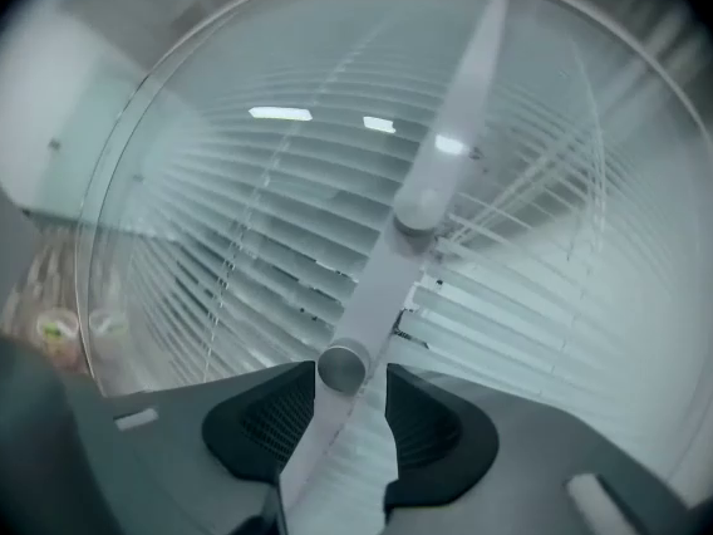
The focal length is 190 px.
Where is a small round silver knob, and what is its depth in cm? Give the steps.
Location: (342, 367)
Edges: (322, 354), (366, 376)
Apparent span = √((366 - 322)² + (376 - 354)²) = 49 px
Physical span ≈ 2.9 cm
Depth = focal length · physical span / apparent span = 190 · 2.9 / 49 = 11.2 cm
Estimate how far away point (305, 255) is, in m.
0.17
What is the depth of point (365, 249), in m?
0.15
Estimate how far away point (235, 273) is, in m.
0.19
